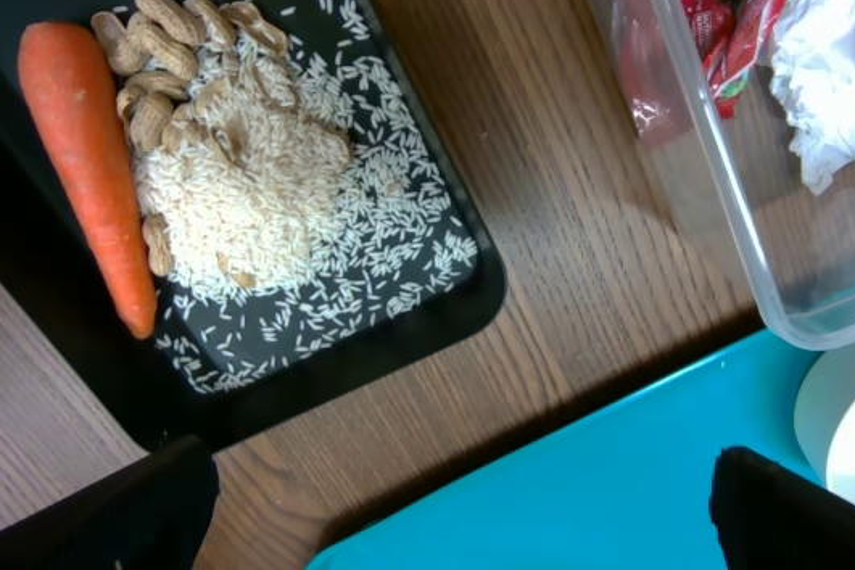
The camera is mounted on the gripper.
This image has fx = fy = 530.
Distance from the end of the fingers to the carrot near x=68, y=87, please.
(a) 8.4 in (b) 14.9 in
(a) 8.4 in
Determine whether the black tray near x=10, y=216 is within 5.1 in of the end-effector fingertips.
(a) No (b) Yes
(a) No
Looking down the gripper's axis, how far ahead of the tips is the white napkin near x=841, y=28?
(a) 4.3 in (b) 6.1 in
(b) 6.1 in
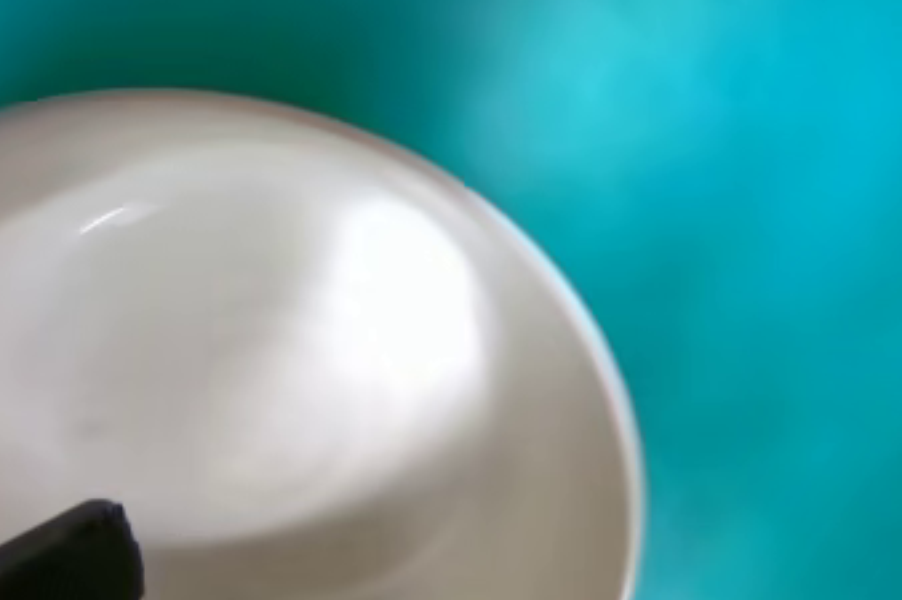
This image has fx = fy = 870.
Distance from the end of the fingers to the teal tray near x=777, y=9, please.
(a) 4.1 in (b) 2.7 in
(a) 4.1 in
